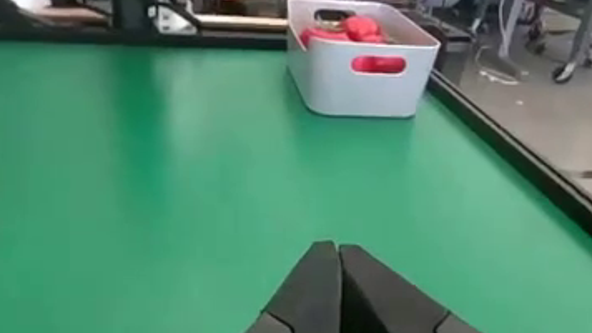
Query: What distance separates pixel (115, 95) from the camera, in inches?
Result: Looks like 22.0in.
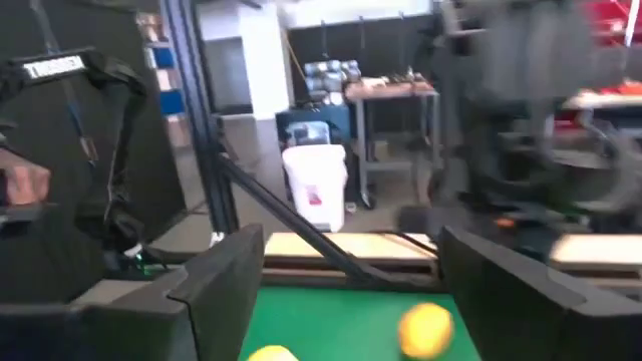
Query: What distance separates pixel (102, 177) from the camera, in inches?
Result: Looks like 23.1in.
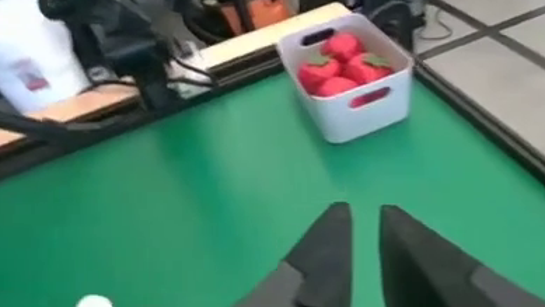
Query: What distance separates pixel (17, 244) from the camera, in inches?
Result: Looks like 23.9in.
